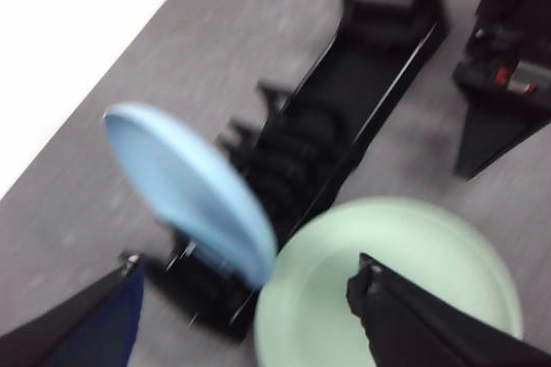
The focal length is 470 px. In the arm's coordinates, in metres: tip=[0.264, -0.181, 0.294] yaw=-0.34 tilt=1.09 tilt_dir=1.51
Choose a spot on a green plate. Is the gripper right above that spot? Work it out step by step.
Green plate: at (330, 340)
Going straight down, the gripper lands: below the image
Offset right in the image ≈ -0.071 m
Offset up in the image ≈ 0.076 m
Image right, in the arm's axes = (cos(yaw), sin(yaw)) = (cos(-0.34), sin(-0.34)) = (0.943, -0.333)
Image up, in the arm's axes = (-sin(yaw), cos(yaw)) = (0.333, 0.943)
Move = offset right * image right + offset up * image up = -0.071 * (0.943, -0.333) + 0.076 * (0.333, 0.943) = (-0.042, 0.095) m
Goal = tip + move = (0.264, -0.181) + (-0.042, 0.095) = (0.222, -0.086) m
Distance to move = sqrt((-0.042)^2 + 0.095^2) = 0.104 m
Lined up (within 0.02 m)? 0.104 >= 0.02, so no
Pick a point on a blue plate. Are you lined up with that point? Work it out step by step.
Blue plate: at (186, 191)
Going straight down, the gripper lands: below the image
Offset right in the image ≈ -0.175 m
Offset up in the image ≈ 0.214 m
Image right, in the arm's axes = (cos(yaw), sin(yaw)) = (cos(-0.34), sin(-0.34)) = (0.943, -0.333)
Image up, in the arm's axes = (-sin(yaw), cos(yaw)) = (0.333, 0.943)
Move = offset right * image right + offset up * image up = -0.175 * (0.943, -0.333) + 0.214 * (0.333, 0.943) = (-0.094, 0.260) m
Goal = tip + move = (0.264, -0.181) + (-0.094, 0.260) = (0.170, 0.079) m
Distance to move = sqrt((-0.094)^2 + 0.260^2) = 0.276 m
Lined up (within 0.02 m)? 0.276 >= 0.02, so no
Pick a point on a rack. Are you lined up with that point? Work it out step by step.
Rack: at (366, 83)
Going straight down, the gripper lands: below the image
Offset right in the image ≈ 0.010 m
Offset up in the image ≈ 0.335 m
Image right, in the arm's axes = (cos(yaw), sin(yaw)) = (cos(-0.34), sin(-0.34)) = (0.943, -0.333)
Image up, in the arm's axes = (-sin(yaw), cos(yaw)) = (0.333, 0.943)
Move = offset right * image right + offset up * image up = 0.010 * (0.943, -0.333) + 0.335 * (0.333, 0.943) = (0.121, 0.313) m
Goal = tip + move = (0.264, -0.181) + (0.121, 0.313) = (0.385, 0.132) m
Distance to move = sqrt(0.121^2 + 0.313^2) = 0.336 m
Lined up (within 0.02 m)? 0.336 >= 0.02, so no
